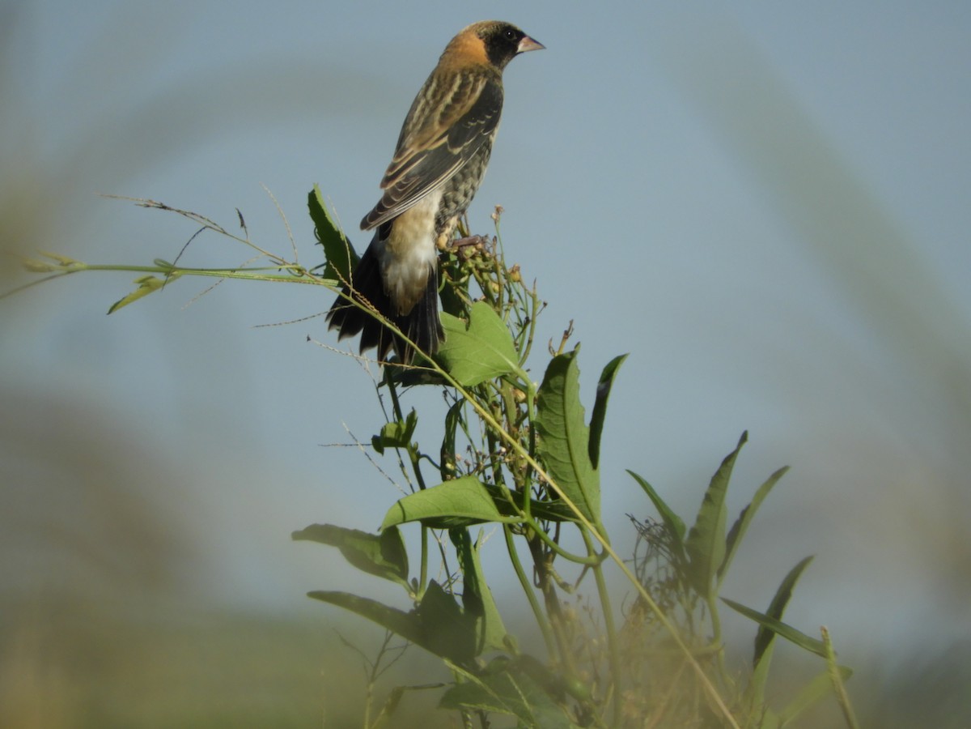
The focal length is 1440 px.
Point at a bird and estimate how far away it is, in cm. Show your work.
Position in the image: (428, 193)
Edge pixels: (361, 353), (492, 20)
Size in pixels = sqrt((492 - 361)^2 + (353 - 20)^2) = 358 px
Physical size ≈ 16.0 cm
Distance = focal length * physical size / size in pixels = 1440 * 16.0 / 358 = 64.4 cm
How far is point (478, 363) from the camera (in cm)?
36.3
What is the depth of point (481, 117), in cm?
69.4
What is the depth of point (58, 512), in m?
0.33
